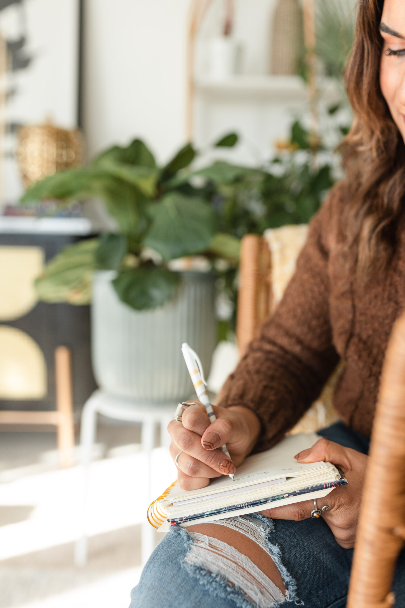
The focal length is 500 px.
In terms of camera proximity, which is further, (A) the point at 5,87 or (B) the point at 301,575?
(A) the point at 5,87

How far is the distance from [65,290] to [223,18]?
1.42 m

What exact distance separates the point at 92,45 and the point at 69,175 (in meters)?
1.27

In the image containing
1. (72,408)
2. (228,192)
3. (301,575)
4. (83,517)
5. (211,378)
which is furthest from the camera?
(211,378)

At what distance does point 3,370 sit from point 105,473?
1.66 feet

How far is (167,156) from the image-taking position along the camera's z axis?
214 centimetres

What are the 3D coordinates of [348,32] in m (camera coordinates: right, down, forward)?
(0.37, -0.68, 1.25)

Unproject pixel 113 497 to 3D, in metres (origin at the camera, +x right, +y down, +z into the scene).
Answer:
(-0.28, 0.61, 1.57)

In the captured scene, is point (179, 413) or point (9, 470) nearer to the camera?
point (179, 413)

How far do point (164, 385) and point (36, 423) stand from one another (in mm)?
823

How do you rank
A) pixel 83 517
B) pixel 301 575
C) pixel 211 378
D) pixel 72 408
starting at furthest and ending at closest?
pixel 211 378 → pixel 72 408 → pixel 83 517 → pixel 301 575

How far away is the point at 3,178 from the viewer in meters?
2.04

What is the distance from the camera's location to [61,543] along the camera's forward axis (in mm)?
1329

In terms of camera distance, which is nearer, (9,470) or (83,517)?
(83,517)

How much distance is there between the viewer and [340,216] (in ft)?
2.60

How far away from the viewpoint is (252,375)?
728mm

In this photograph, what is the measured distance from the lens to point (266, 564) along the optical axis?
49 centimetres

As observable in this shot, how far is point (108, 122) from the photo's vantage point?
212 centimetres

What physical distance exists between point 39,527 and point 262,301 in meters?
0.91

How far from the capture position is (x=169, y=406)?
1221 millimetres

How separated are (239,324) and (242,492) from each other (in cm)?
63

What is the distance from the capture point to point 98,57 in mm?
2080

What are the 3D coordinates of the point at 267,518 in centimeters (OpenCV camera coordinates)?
(7, 23, 55)
